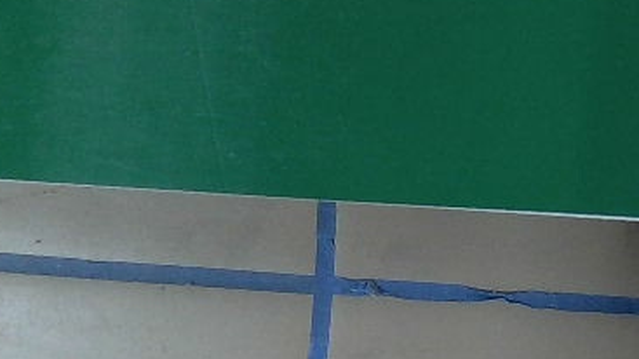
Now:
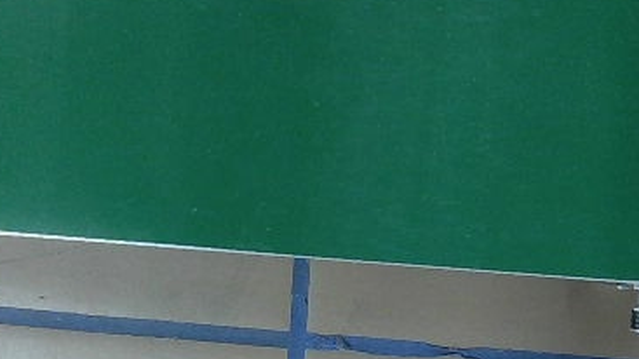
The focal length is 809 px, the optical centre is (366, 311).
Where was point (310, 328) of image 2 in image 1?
[338, 272]
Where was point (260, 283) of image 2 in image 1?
[281, 223]
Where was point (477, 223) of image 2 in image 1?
[534, 159]
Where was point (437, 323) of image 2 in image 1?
[480, 264]
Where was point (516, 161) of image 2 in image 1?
[581, 84]
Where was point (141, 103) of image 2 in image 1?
[139, 20]
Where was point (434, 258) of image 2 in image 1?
[483, 200]
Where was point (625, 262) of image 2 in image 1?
out of view
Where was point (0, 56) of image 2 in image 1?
out of view
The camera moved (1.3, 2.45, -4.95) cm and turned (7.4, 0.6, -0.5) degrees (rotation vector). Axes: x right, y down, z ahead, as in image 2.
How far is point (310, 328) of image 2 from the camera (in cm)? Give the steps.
Same point in image 1: (338, 272)
Lens distortion: small
Without the rotation = (338, 272) rotated by (-7.4, -0.6, 0.5) degrees = (329, 376)
Parallax in y = 376 - 328 = 48 px
Pixels from centre = 376 - 311 = 65 px
Depth = (focal length * move down - pixels from centre * move ahead) / parallax = (809 * 2.45 - 65 * (-4.95)) / 48 = (1982.05 - (-321.75)) / 48 = 2303.8 / 48 = 48.0 cm
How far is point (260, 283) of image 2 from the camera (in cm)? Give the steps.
Same point in image 1: (281, 223)
Lens distortion: small
Without the rotation = (281, 223) rotated by (-7.4, -0.6, 0.5) degrees = (273, 327)
Parallax in y = 327 - 283 = 44 px
Pixels from centre = 327 - 311 = 16 px
Depth = (focal length * move down - pixels from centre * move ahead) / parallax = (809 * 2.45 - 16 * (-4.95)) / 44 = (1982.05 - (-79.2)) / 44 = 2061.25 / 44 = 46.8 cm
